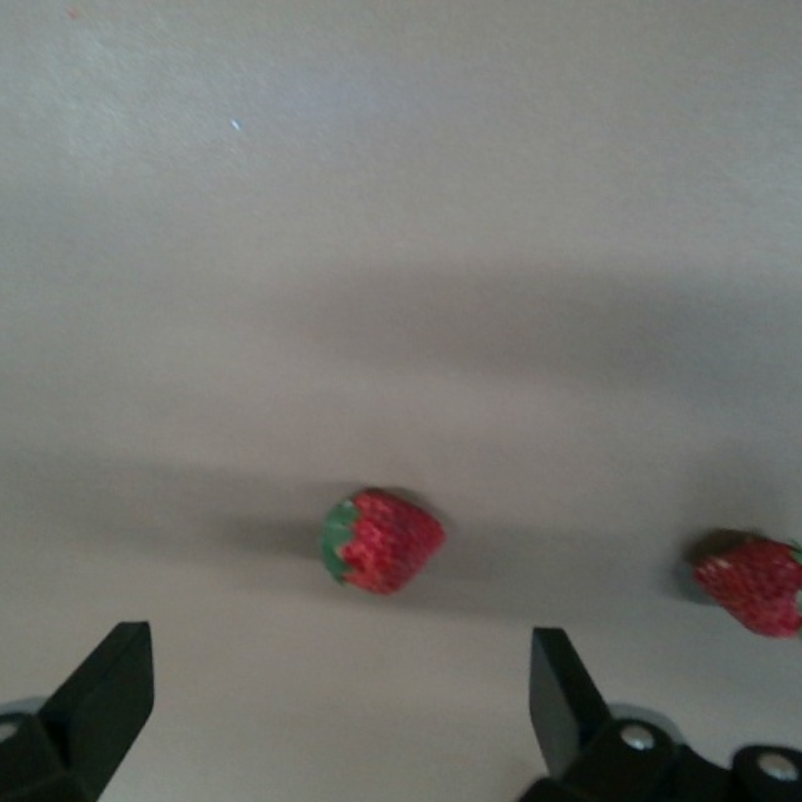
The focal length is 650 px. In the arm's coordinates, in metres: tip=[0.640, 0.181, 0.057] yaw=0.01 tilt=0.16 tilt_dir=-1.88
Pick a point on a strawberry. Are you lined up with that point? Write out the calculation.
Strawberry: at (380, 538)
Going straight down, the gripper lands at: (360, 561)
Error right in the picture ≈ 0.006 m
Error up in the picture ≈ 0.006 m
Picture right, in the arm's axes = (cos(yaw), sin(yaw)) = (cos(0.01), sin(0.01)) = (1.000, 0.010)
Picture up, in the arm's axes = (-sin(yaw), cos(yaw)) = (-0.010, 1.000)
Move = error right × picture right + error up × picture up = 0.006 × (1.000, 0.010) + 0.006 × (-0.010, 1.000) = (0.006, 0.006) m
New position = tip + move = (0.640, 0.181) + (0.006, 0.006) = (0.646, 0.187) m
Length of the move = √(0.006² + 0.006²) = 0.008 m
Lined up (within 0.02 m)? 0.008 < 0.02, so yes
